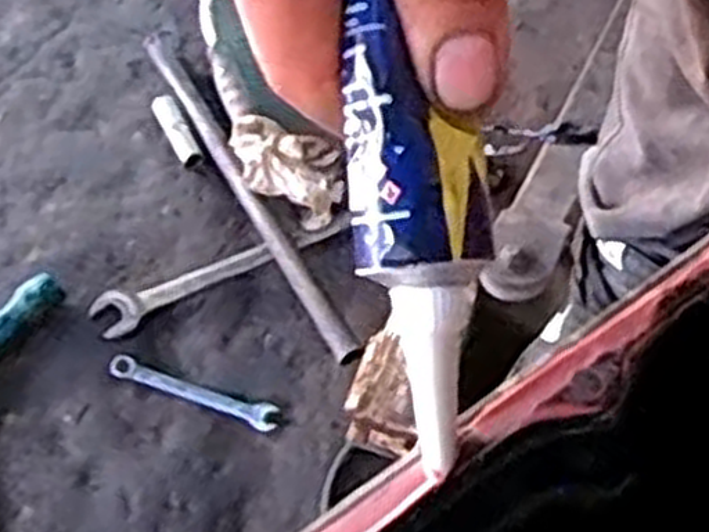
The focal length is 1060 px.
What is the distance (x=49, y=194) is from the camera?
0.98m

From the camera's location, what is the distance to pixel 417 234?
211 mm

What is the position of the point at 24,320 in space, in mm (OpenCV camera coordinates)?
(-265, 42, 889)

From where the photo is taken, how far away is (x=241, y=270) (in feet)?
3.02

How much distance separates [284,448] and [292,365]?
0.229 ft

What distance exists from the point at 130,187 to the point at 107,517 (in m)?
0.31

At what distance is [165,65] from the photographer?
1046 millimetres

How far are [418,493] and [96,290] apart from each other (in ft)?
2.41

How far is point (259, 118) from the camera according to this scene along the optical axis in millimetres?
949

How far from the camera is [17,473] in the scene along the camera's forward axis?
32.84 inches

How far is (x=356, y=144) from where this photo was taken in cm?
21.8

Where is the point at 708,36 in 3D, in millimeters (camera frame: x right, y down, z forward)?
(181, -117, 523)

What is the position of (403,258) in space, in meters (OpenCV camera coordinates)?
(0.010, -0.002, 0.212)

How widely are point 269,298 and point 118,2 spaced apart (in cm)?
41.0

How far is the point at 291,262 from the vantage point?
89.1cm

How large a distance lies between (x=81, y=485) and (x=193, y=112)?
35.8 centimetres

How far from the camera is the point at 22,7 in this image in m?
1.13

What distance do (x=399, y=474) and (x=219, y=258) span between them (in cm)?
73.4
